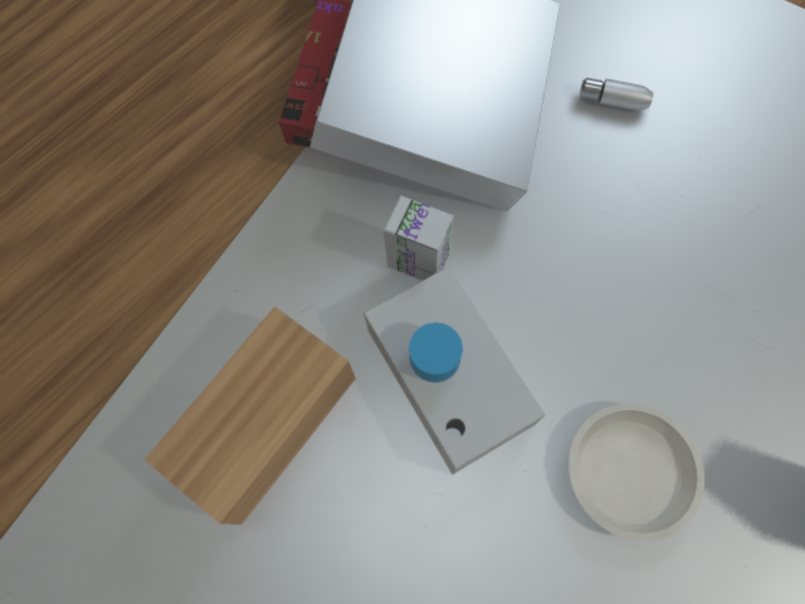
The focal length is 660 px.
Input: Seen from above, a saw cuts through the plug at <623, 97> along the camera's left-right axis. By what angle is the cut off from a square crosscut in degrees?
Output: 72°.
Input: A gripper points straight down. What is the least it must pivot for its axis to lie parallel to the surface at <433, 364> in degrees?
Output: 90°.
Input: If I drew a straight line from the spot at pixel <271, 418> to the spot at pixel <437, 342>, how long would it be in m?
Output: 0.092 m.
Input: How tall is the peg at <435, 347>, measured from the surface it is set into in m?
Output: 0.019 m.
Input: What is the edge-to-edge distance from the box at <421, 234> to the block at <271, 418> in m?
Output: 0.066 m.
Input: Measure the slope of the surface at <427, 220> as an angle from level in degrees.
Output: 0°.
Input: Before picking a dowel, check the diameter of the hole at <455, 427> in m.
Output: 0.010 m.
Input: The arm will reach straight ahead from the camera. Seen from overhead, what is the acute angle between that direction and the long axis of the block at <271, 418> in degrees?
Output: 40°.
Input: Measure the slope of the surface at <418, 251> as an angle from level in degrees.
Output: 89°.
